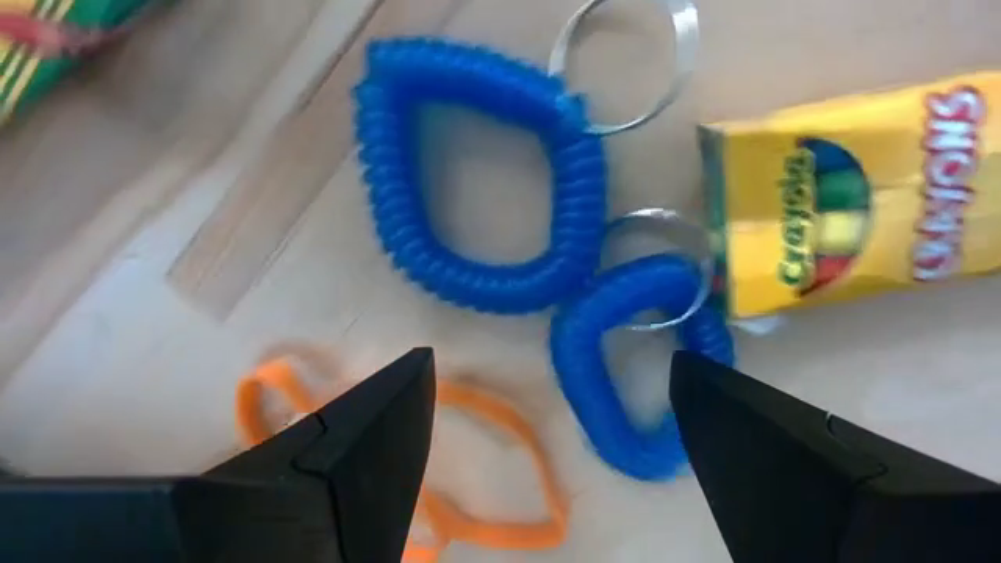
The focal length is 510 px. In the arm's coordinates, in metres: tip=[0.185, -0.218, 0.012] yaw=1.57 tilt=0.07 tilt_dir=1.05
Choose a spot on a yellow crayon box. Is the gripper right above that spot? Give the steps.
Yellow crayon box: pixel (853, 204)
Going straight down, the gripper lands at: (549, 372)
Error right in the image ≈ 0.054 m
Error up in the image ≈ 0.038 m
Image right, in the arm's axes = (cos(yaw), sin(yaw)) = (cos(1.57), sin(1.57)) = (0.001, 1.000)
Image up, in the arm's axes = (-sin(yaw), cos(yaw)) = (-1.000, 0.001)
Move = error right × image right + error up × image up = 0.054 × (0.001, 1.000) + 0.038 × (-1.000, 0.001) = (-0.038, 0.054) m
New position = tip + move = (0.185, -0.218) + (-0.038, 0.054) = (0.147, -0.164) m
Length of the move = √((-0.038)² + 0.054²) = 0.066 m
Lined up (within 0.02 m)? 0.066 ≥ 0.02, so no
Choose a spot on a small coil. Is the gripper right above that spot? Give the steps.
Small coil: pixel (627, 376)
Going straight down, the gripper lands at: (549, 372)
Error right in the image ≈ 0.021 m
Error up in the image ≈ -0.009 m
Image right, in the arm's axes = (cos(yaw), sin(yaw)) = (cos(1.57), sin(1.57)) = (0.001, 1.000)
Image up, in the arm's axes = (-sin(yaw), cos(yaw)) = (-1.000, 0.001)
Move = error right × image right + error up × image up = 0.021 × (0.001, 1.000) + (-0.009) × (-1.000, 0.001) = (0.009, 0.021) m
New position = tip + move = (0.185, -0.218) + (0.009, 0.021) = (0.194, -0.197) m
Length of the move = √(0.009² + 0.021²) = 0.023 m
Lined up (within 0.02 m)? 0.023 ≥ 0.02, so no
